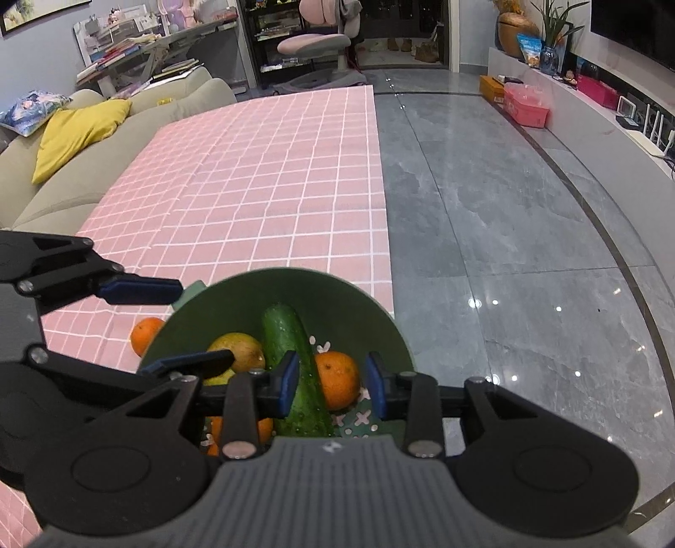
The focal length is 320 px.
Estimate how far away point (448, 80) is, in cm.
196.1
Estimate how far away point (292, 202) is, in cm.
43.1
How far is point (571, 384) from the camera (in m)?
0.574
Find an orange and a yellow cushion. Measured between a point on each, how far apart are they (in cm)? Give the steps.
Orange: at (338, 372), depth ≈ 22.9 cm
Yellow cushion: at (97, 124), depth ≈ 87.7 cm
Difference across the image ≈ 116.8 cm
Depth difference = 87.7 - 22.9 = 64.8 cm
Distance = √(difference across the image² + depth difference²) = √(116.8² + 64.8²) = 133.6 cm
